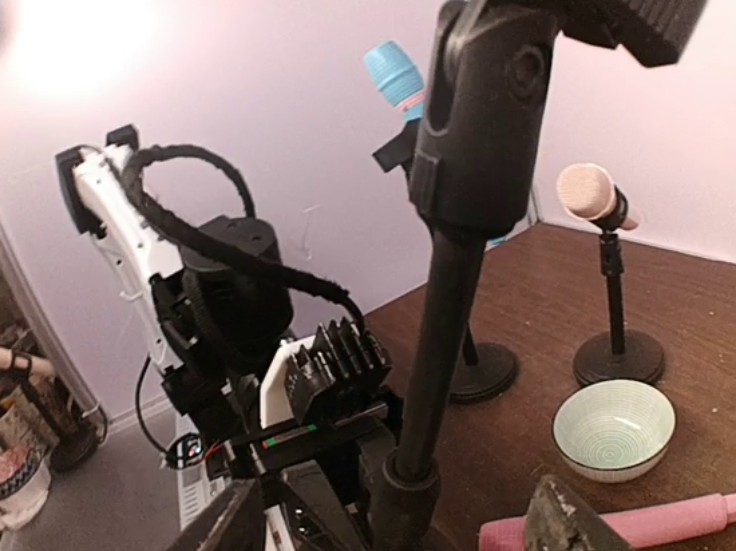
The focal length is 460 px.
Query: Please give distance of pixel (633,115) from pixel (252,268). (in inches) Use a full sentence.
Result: The 3D distance between pixel (633,115) and pixel (252,268) comes to 27.6 inches.
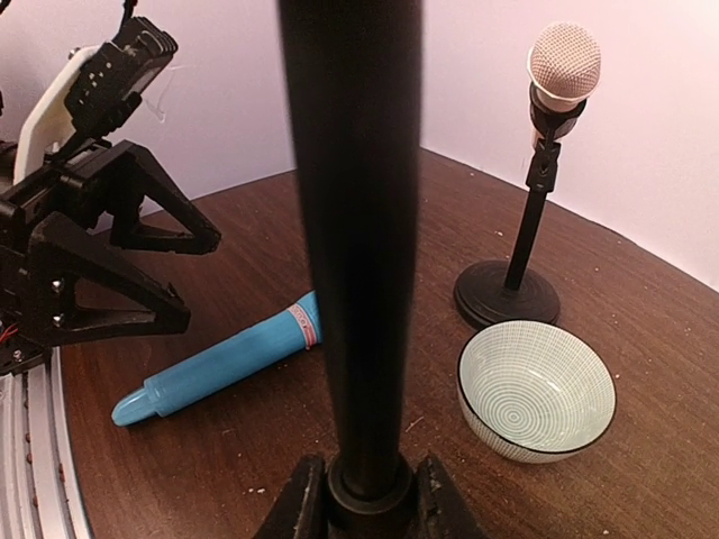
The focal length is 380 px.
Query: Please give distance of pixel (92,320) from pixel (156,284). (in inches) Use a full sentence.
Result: The 3D distance between pixel (92,320) and pixel (156,284) comes to 1.6 inches.
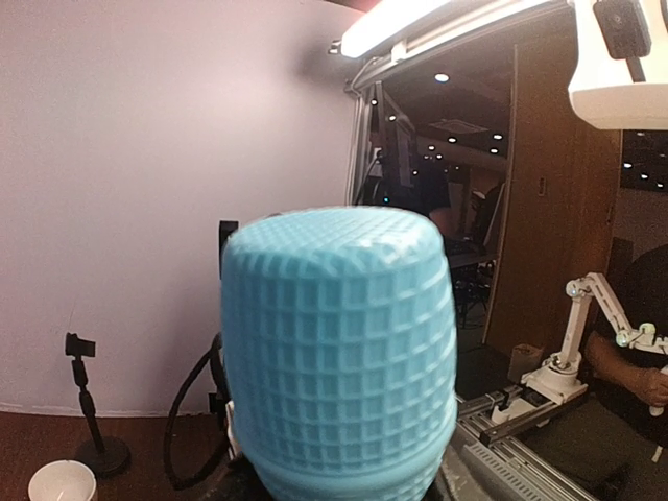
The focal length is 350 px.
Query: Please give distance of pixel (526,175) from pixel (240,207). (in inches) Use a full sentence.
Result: The 3D distance between pixel (526,175) and pixel (240,207) comes to 99.2 inches.
